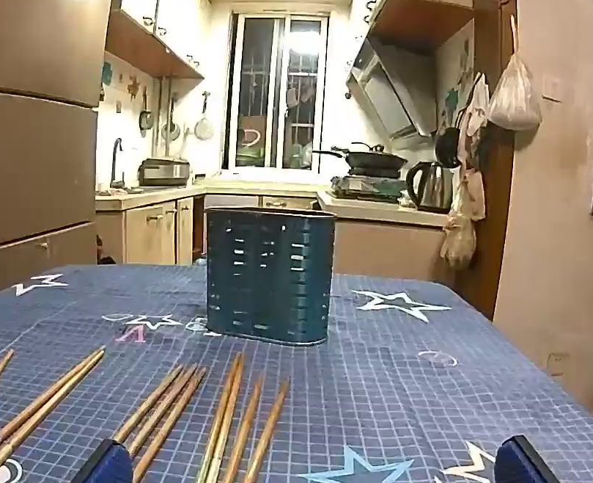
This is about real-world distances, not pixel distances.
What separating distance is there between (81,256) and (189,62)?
2.115 m

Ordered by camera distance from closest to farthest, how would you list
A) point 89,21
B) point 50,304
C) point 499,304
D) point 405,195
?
point 50,304 < point 89,21 < point 499,304 < point 405,195

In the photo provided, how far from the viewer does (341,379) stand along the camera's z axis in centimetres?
39.8

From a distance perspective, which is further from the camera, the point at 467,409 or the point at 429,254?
the point at 429,254

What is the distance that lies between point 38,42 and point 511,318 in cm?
165.1

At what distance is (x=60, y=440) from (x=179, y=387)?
0.381ft

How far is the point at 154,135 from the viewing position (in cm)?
336.0

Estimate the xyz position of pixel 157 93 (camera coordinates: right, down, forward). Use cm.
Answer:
(-107.4, -118.1, 330.3)

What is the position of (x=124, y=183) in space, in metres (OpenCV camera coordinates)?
(-1.093, -0.391, 2.733)

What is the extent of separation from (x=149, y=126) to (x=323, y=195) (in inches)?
65.02

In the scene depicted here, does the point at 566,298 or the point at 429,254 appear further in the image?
the point at 429,254

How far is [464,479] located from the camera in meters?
0.246

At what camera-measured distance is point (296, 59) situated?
11.611 feet

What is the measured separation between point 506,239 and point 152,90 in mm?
2822

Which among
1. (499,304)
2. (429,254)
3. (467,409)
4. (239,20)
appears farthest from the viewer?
(239,20)

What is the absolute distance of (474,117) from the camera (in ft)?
4.694

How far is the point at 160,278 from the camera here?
75.3 centimetres

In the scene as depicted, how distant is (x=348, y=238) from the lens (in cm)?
168.7

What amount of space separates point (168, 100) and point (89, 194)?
2.390m

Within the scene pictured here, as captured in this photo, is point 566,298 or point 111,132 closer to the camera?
point 566,298

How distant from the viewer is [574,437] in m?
0.285

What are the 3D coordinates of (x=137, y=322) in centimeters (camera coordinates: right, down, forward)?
(-19.2, 9.3, 51.3)

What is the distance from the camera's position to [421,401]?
356 millimetres
